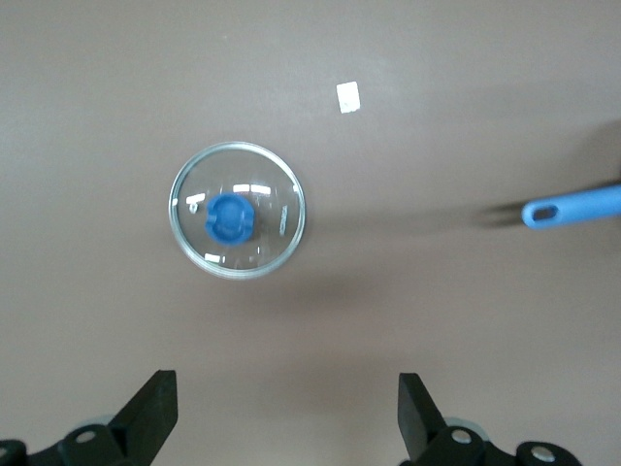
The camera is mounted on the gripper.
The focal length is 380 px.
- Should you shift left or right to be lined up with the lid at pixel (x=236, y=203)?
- Left for the lid at pixel (x=236, y=203).
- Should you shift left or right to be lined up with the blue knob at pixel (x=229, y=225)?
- Left for the blue knob at pixel (x=229, y=225).
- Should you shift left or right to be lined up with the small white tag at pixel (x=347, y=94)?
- Right for the small white tag at pixel (x=347, y=94).
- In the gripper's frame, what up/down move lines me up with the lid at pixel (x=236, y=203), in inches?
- You'd move 3.0 in up.
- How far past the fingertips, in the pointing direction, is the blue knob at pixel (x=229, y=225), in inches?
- 10.5 in from the fingertips.
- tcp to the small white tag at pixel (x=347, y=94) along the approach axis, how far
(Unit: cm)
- 30.6 cm.
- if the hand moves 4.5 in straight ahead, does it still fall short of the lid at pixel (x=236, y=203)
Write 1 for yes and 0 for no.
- 1
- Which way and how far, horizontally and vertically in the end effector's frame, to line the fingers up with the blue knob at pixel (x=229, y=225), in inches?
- Move 3.4 in left and 2.0 in up.
